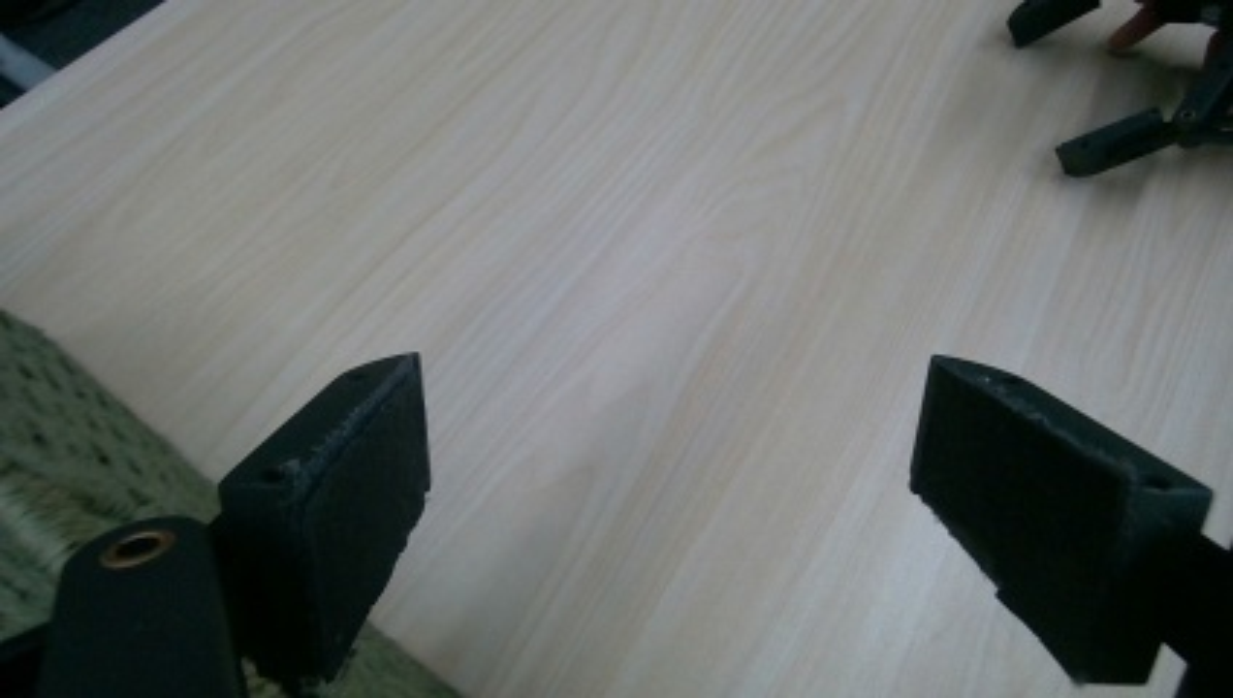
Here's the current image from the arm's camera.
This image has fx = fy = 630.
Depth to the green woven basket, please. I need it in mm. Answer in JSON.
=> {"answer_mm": 160}
